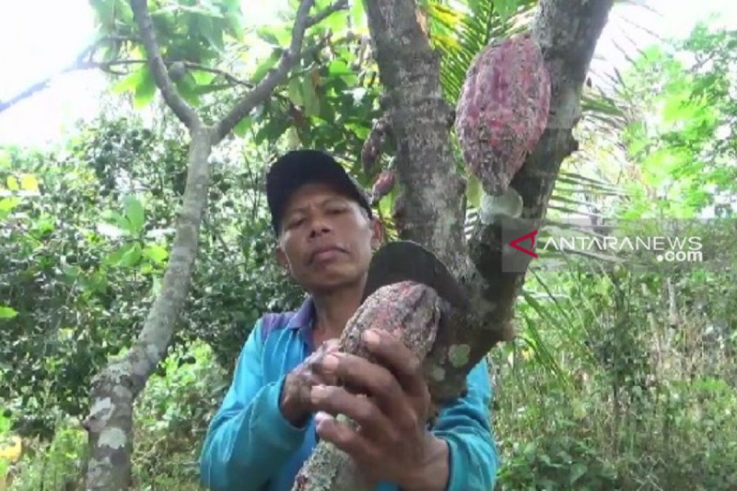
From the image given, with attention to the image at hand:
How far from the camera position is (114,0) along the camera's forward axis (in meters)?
1.75

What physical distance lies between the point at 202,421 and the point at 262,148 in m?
1.30

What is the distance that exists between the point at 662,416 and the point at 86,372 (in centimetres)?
264

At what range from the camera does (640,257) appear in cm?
404

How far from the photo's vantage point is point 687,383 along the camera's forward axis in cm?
383

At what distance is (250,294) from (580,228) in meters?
1.38

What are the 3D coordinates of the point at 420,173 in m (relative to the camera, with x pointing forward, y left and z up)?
(0.72, -0.05, 0.07)

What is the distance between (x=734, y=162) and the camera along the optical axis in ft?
14.2

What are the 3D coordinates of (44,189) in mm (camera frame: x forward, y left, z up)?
(3084, 1304, 226)

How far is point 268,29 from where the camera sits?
7.05ft

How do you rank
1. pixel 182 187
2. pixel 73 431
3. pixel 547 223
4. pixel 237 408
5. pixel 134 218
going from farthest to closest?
pixel 73 431 → pixel 182 187 → pixel 547 223 → pixel 134 218 → pixel 237 408

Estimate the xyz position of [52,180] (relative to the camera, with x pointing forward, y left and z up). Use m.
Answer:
(3.20, 1.32, 0.27)

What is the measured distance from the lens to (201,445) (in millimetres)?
3486

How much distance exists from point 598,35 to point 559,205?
307 cm

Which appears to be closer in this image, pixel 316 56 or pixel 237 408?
pixel 237 408

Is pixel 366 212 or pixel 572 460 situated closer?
pixel 366 212

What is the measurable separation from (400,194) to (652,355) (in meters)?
3.55

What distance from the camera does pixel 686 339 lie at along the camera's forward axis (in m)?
4.00

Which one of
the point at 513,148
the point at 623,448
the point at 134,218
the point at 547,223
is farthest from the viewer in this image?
the point at 623,448

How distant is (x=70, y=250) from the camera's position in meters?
2.56

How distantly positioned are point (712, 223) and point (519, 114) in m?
4.17

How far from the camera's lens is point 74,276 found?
2.42 metres

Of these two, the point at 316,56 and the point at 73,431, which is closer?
the point at 316,56
